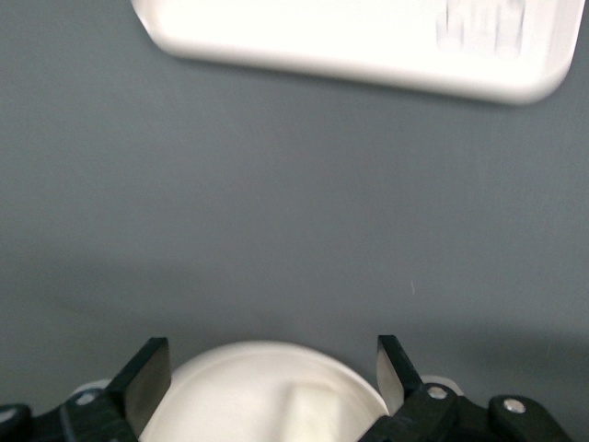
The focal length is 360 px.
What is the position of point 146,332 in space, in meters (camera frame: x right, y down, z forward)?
(-0.120, 0.086, 0.282)

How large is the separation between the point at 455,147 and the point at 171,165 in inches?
8.36

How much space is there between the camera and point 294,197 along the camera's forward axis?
0.268 m

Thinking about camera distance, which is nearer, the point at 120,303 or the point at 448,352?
the point at 448,352

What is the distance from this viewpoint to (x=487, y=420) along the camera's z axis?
3.87 inches

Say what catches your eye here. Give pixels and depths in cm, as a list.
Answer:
- bun (311, 410): 26.2 cm
- plate (268, 391): 26.8 cm

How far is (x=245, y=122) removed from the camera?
0.269 metres

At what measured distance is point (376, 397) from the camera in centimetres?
25.3

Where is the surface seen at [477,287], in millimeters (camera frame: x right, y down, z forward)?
(132, 46, 260)

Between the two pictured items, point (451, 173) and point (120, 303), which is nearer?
point (451, 173)

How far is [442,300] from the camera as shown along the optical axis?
26.2cm

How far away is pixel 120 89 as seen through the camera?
0.907 feet

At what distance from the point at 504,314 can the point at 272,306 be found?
17.1 centimetres

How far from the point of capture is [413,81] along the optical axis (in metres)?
0.252

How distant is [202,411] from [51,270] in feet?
0.544

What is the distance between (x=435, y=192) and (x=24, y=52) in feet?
1.110

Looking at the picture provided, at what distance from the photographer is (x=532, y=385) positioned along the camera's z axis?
25.9cm
